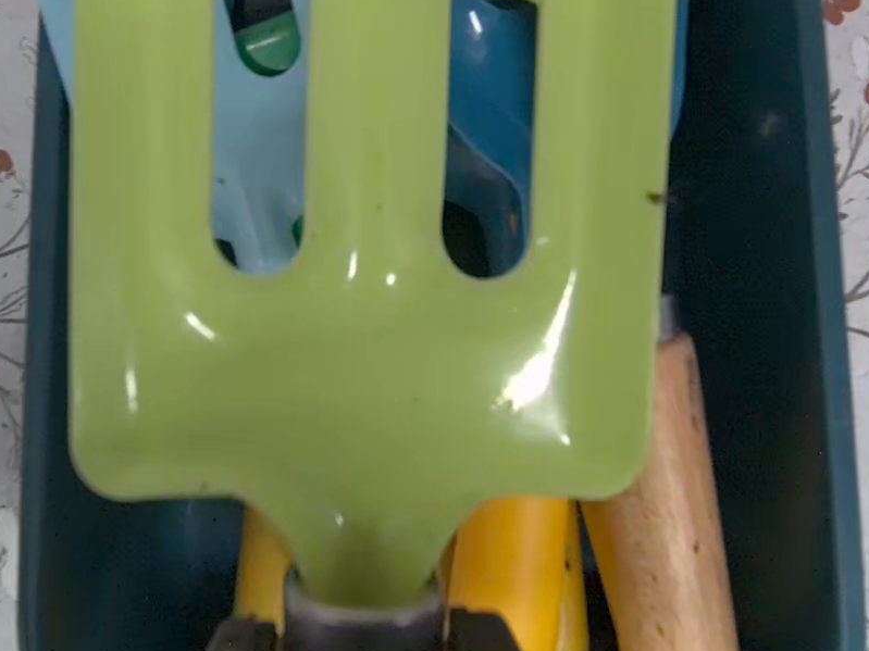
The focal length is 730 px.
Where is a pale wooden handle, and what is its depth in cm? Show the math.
Location: (658, 526)
Edge pixels: (598, 564), (722, 545)
Size in the image = √((722 - 598)² + (564 - 545)²) = 125 px
True size ≈ 2.5 cm
Distance = focal length × true size / size in the image = 730 × 2.5 / 125 = 14.6 cm
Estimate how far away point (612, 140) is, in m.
0.083
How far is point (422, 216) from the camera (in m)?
0.078
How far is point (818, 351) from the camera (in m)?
0.145
